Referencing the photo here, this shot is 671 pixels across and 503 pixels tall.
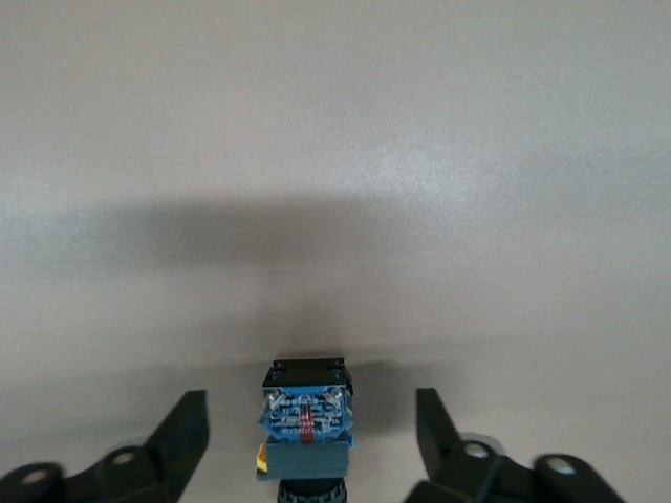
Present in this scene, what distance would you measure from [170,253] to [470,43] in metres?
0.150

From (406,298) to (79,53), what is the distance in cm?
16.7

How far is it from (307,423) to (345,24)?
0.512ft

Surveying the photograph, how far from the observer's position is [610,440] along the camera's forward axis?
18.2 centimetres

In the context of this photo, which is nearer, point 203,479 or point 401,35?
point 401,35

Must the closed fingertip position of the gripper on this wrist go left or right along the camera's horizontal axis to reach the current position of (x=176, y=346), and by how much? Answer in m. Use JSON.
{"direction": "left", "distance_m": 0.060}

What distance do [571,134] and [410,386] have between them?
0.415 feet

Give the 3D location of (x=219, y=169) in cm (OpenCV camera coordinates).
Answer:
(-4.9, -3.5, 16.7)

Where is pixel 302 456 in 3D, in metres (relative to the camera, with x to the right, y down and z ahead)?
(-0.013, 0.077, 0.152)

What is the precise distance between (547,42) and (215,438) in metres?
0.220

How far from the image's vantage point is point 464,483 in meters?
0.092

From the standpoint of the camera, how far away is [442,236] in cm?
17.1

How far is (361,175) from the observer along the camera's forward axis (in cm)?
16.8

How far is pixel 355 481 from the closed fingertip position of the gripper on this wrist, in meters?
0.053

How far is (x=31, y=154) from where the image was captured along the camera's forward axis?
0.546 feet

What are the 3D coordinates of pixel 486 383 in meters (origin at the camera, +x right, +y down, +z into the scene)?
(0.066, 0.058, 0.179)

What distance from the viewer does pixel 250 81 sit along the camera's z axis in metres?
0.163

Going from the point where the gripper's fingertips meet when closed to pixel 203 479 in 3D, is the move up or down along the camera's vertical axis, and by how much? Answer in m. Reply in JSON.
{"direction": "down", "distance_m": 0.044}

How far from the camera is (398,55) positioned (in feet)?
0.531

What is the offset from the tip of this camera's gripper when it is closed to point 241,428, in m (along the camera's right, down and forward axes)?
(-0.032, 0.019, 0.018)

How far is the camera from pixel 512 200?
169 mm

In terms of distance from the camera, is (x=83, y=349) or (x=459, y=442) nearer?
(x=459, y=442)

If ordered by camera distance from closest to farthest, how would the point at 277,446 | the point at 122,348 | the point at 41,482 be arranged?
1. the point at 41,482
2. the point at 277,446
3. the point at 122,348

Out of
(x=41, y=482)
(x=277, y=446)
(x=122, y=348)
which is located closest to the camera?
(x=41, y=482)

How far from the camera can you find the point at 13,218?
0.557 ft

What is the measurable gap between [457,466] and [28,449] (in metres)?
0.192

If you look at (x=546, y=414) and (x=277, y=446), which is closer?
(x=277, y=446)
